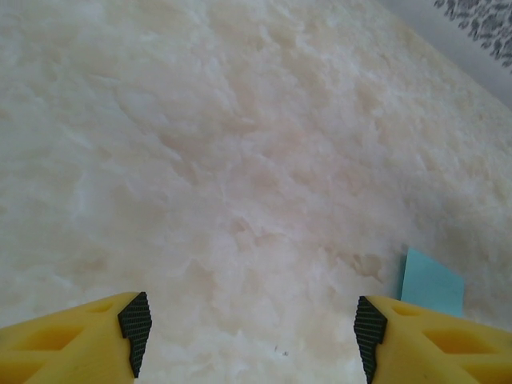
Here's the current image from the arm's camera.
The paper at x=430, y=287 sits 32.9 cm from the gripper's fingertips.
